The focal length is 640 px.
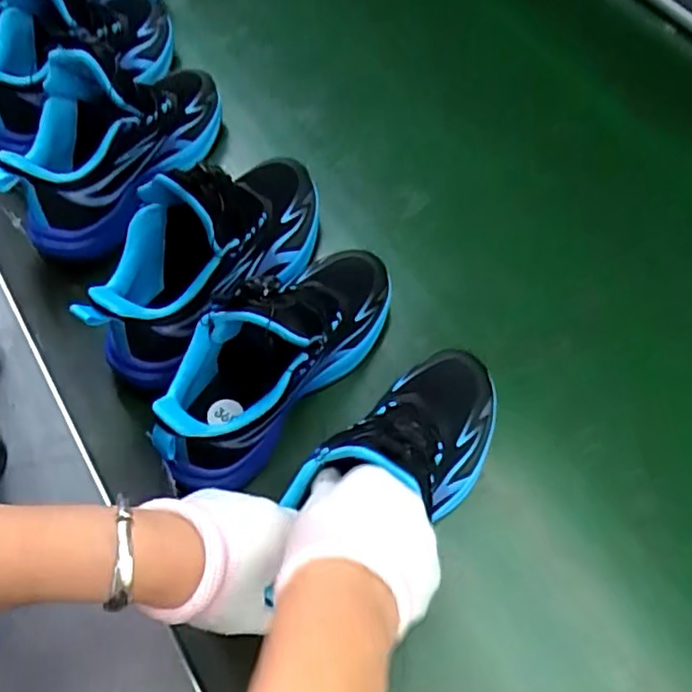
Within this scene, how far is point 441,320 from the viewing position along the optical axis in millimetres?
538

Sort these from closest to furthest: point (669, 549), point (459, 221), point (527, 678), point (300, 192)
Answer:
point (527, 678), point (669, 549), point (300, 192), point (459, 221)

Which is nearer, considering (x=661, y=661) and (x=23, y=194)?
(x=661, y=661)

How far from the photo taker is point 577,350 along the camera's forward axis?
0.56 m

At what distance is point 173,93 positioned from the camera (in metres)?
0.58

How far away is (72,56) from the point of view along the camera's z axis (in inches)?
19.03

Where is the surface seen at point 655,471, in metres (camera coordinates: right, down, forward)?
(0.242, 0.098, 0.503)

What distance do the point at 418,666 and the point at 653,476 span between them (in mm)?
232

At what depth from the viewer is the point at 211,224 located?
0.44 meters

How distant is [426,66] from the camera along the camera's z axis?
667mm

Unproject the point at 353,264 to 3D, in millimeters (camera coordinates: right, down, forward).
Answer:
(6, -65, 515)

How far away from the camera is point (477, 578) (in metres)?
0.45

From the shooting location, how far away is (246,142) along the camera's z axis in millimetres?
668

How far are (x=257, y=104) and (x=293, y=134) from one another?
0.05 meters

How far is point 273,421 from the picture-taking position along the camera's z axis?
0.45m

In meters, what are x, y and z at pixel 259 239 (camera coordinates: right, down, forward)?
(-0.068, -0.084, 0.508)

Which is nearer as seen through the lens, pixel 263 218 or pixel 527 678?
pixel 527 678

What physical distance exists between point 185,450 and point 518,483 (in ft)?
0.82

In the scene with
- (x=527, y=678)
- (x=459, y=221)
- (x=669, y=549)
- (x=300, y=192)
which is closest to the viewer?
(x=527, y=678)

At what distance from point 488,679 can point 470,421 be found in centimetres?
17.1

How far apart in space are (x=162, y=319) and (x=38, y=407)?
0.416 feet

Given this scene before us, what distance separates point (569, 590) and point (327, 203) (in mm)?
398

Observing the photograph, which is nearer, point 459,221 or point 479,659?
point 479,659
